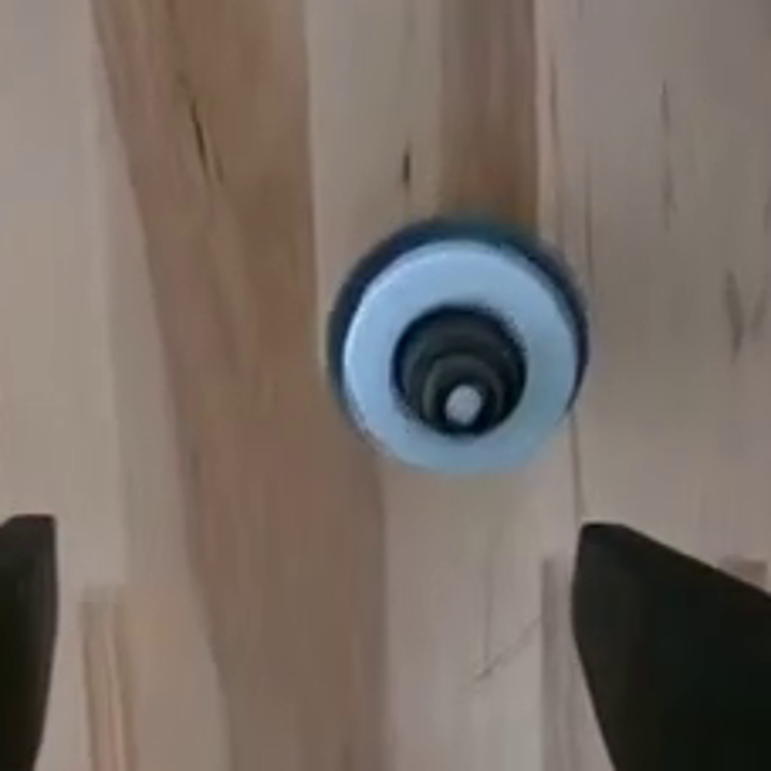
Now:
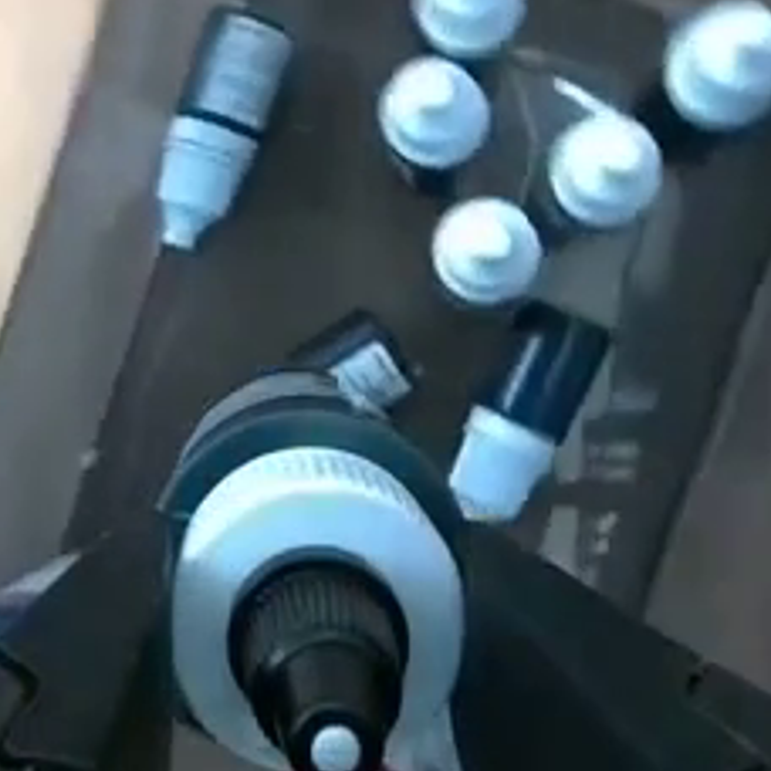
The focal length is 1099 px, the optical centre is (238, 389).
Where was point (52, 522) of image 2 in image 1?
out of view
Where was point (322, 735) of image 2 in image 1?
moved
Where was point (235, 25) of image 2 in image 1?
out of view
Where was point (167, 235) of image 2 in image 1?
out of view
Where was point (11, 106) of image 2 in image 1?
out of view
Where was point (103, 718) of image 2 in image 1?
on the gripper
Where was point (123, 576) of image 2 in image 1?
on the gripper
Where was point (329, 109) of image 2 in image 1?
out of view
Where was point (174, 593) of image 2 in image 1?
on the gripper
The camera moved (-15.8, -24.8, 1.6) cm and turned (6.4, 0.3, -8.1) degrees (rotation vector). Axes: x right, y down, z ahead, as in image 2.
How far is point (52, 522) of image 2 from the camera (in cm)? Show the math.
In image 1: out of view, so can't triangulate
Estimated depth ≈ 24.3 cm
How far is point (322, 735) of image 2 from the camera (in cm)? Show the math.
In image 1: it moved, so can't triangulate
Estimated depth ≈ 7.9 cm
